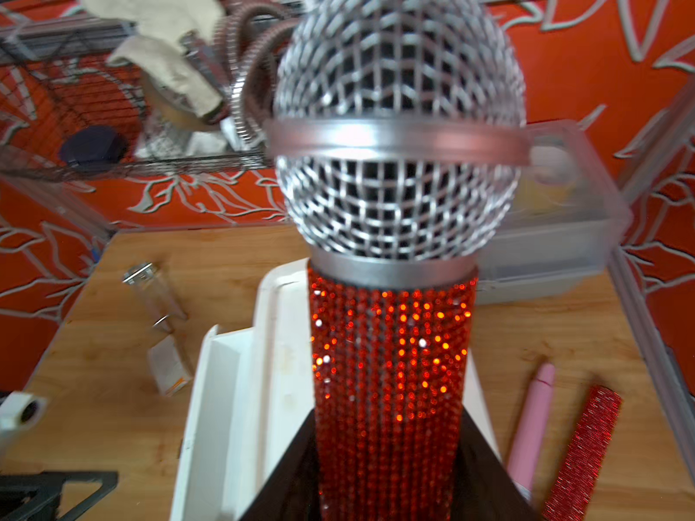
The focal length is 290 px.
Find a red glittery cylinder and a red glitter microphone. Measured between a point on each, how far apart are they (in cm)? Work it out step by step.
Red glittery cylinder: pixel (388, 339), depth: about 5.8 cm
Red glitter microphone: pixel (399, 145), depth: about 4.9 cm
Gap in the image plane: about 3.3 cm
Depth gap = 5.8 - 4.9 = 0.9 cm
Straight-line distance = sqrt(gap in the image plane^2 + depth gap^2) = sqrt(3.3^2 + 0.9^2) = 3.4 cm
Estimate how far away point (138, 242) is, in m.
0.703
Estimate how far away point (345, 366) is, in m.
0.062
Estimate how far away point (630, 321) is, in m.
0.506
